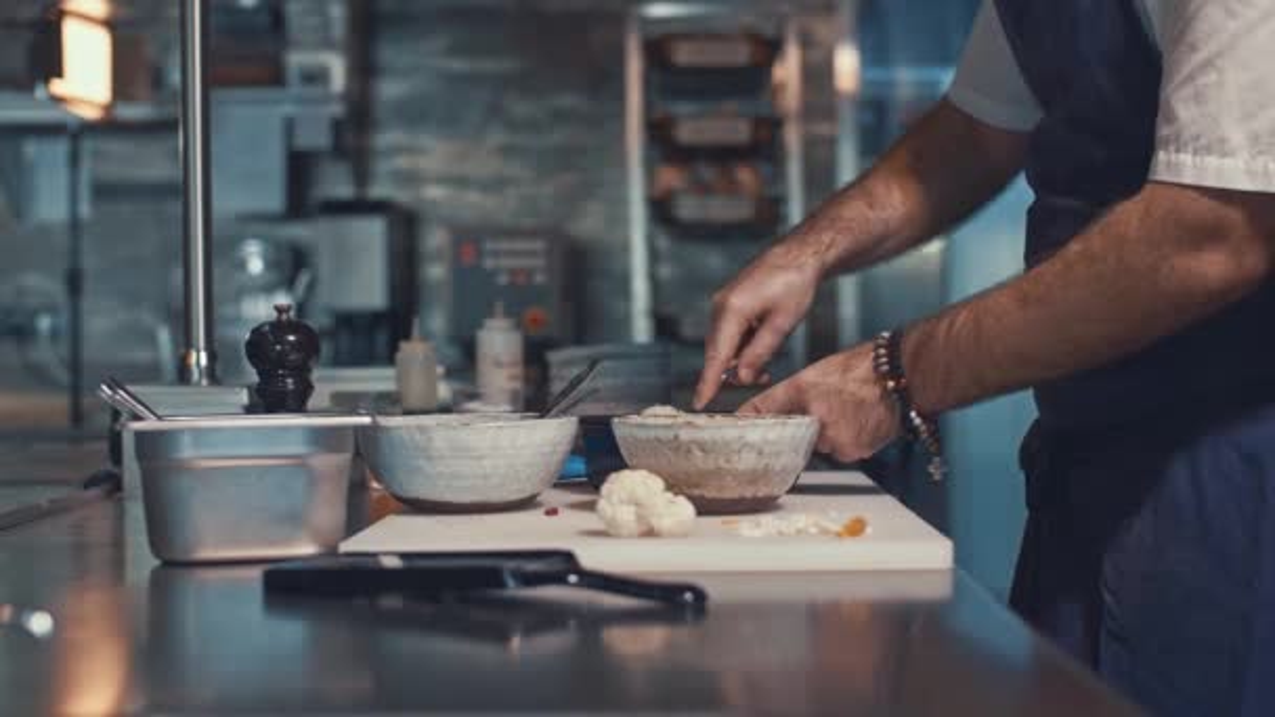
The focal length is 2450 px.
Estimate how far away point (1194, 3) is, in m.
1.702
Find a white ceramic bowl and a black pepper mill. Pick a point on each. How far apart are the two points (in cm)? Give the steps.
White ceramic bowl: pixel (466, 458), depth ≈ 175.4 cm
Black pepper mill: pixel (284, 361), depth ≈ 191.4 cm
Offset in the image plane ≈ 16.9 cm
Depth offset = 191.4 - 175.4 = 16.0 cm
Straight-line distance = sqrt(offset in the image plane^2 + depth offset^2) = sqrt(16.9^2 + 16.0^2) = 23.3 cm
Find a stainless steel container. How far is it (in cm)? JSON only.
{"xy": [244, 487], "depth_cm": 163.1}
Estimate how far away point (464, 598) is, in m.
1.490
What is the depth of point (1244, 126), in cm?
168.8
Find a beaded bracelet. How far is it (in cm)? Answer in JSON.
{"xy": [904, 399], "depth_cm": 191.1}
